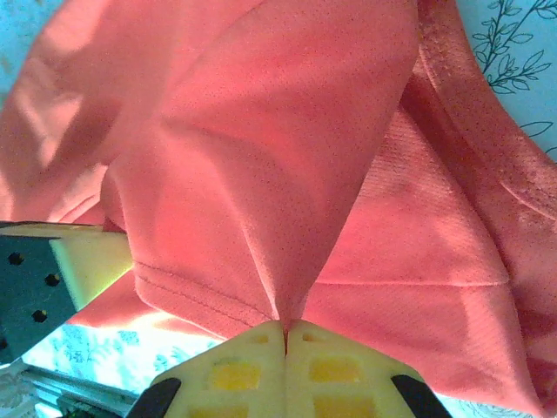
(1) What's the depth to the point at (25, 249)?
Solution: 14.6 centimeters
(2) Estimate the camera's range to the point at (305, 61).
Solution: 11.2 centimeters
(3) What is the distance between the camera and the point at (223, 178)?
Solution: 12.2 centimeters
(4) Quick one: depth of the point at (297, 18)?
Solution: 11.1 centimeters
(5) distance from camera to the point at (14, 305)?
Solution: 14.9 centimeters
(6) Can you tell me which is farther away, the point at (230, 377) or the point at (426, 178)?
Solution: the point at (426, 178)
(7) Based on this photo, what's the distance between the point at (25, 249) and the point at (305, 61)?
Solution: 14.0 centimeters
